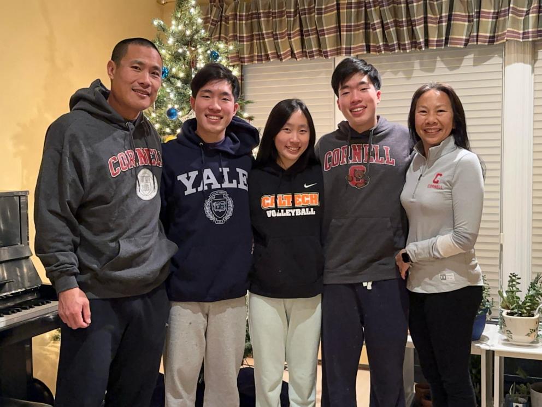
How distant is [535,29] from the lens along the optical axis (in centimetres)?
299

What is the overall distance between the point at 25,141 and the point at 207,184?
4.83 feet

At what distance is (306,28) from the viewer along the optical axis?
349 centimetres

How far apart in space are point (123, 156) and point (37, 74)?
155 centimetres

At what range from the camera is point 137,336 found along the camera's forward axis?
1.71m

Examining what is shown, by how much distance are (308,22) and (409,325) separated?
2.31 meters

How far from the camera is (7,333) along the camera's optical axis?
190 centimetres

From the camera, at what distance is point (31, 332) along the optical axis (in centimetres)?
198

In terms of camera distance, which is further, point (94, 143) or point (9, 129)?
point (9, 129)

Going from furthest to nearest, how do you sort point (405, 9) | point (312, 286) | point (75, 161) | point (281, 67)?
1. point (281, 67)
2. point (405, 9)
3. point (312, 286)
4. point (75, 161)

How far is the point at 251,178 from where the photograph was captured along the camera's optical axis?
6.53 ft

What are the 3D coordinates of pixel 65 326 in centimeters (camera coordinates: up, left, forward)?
(-41, 67, 164)

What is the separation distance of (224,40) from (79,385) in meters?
2.75

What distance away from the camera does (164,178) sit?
1900 millimetres

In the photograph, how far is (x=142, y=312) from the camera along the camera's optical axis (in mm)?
1703

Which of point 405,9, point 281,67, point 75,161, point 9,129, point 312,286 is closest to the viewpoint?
point 75,161

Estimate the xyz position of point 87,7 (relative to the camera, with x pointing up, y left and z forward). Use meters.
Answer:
(1.28, 1.20, 3.28)

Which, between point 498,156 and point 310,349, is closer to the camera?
point 310,349

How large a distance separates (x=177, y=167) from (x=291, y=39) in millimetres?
2002

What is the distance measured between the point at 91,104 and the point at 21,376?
154cm

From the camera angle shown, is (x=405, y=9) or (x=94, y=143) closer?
(x=94, y=143)

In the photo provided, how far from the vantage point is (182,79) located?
309 centimetres

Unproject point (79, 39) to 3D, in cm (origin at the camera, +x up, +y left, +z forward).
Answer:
(106, 123, 322)
